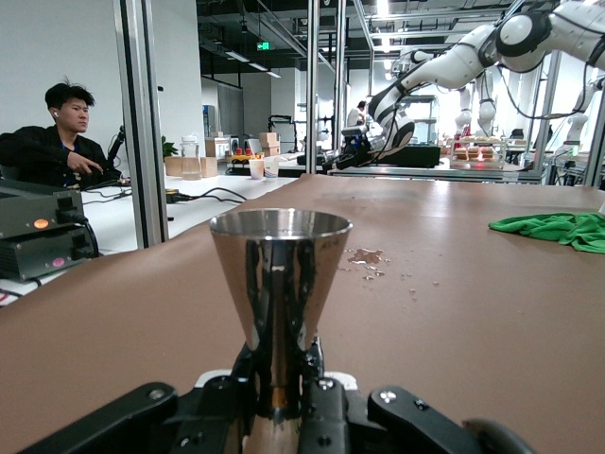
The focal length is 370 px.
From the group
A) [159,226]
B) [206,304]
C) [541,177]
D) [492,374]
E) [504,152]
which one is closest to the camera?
[492,374]

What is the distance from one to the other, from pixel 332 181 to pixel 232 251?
4.872ft

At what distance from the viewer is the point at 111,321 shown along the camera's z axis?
398mm

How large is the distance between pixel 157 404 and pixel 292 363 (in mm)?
41

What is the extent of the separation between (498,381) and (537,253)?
0.428 metres

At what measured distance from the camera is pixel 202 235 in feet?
2.322

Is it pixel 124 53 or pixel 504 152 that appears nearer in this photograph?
pixel 124 53

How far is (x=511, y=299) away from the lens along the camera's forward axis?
46.5cm

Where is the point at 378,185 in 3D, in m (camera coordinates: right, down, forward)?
(0.290, -0.179, 1.455)

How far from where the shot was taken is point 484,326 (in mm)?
398

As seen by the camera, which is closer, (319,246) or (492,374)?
(319,246)

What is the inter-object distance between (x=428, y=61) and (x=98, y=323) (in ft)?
3.735

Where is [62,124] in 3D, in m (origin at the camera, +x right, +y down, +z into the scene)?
(-1.016, -0.447, 1.520)

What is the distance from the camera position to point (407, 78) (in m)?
1.168

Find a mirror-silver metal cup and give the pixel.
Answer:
(279, 284)

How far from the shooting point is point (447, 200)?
1136mm

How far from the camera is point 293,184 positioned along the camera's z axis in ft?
4.706

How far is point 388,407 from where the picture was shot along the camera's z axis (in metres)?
0.105
